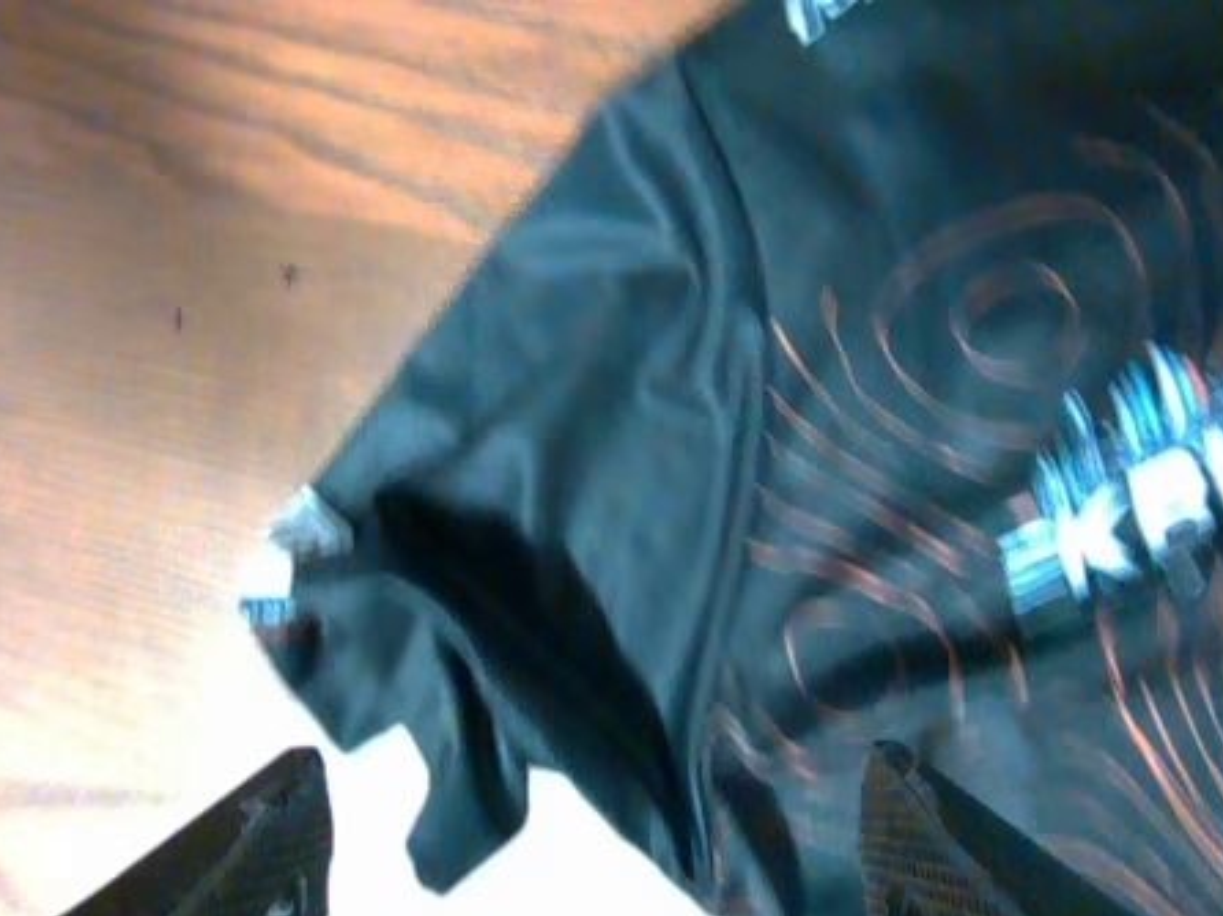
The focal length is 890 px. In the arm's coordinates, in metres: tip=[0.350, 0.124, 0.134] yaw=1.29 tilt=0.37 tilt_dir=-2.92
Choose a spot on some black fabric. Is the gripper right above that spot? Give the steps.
Black fabric: pixel (867, 234)
Where the gripper would land: (694, 567)
Gap right in the image ≈ 0.041 m
Gap up in the image ≈ 0.084 m
Image right, in the arm's axes = (cos(yaw), sin(yaw)) = (cos(1.29), sin(1.29)) = (0.277, 0.961)
Image up, in the arm's axes = (-sin(yaw), cos(yaw)) = (-0.961, 0.277)
Move = gap right * image right + gap up * image up = 0.041 * (0.277, 0.961) + 0.084 * (-0.961, 0.277) = (-0.069, 0.063) m
Target = tip + move = (0.350, 0.124) + (-0.069, 0.063) = (0.281, 0.187) m
Distance to move = sqrt((-0.069)^2 + 0.063^2) = 0.093 m
Lined up (within 0.02 m)? 0.093 >= 0.02, so no
